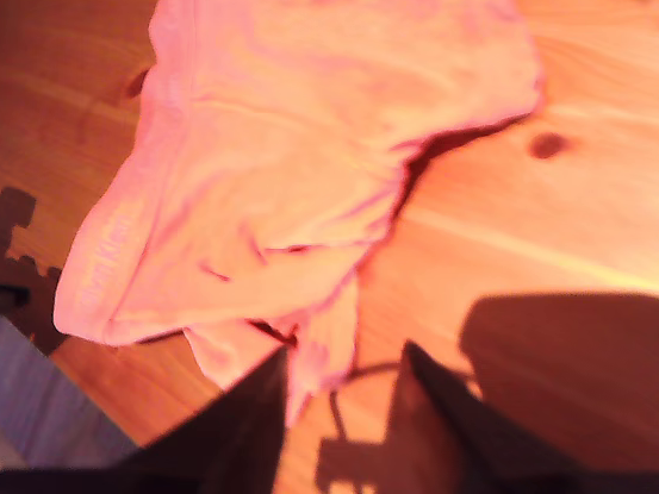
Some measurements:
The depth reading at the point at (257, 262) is 281 millimetres.
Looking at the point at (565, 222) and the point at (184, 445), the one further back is the point at (565, 222).
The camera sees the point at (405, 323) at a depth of 243 millimetres.
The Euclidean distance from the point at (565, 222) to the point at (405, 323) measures 79 millimetres.
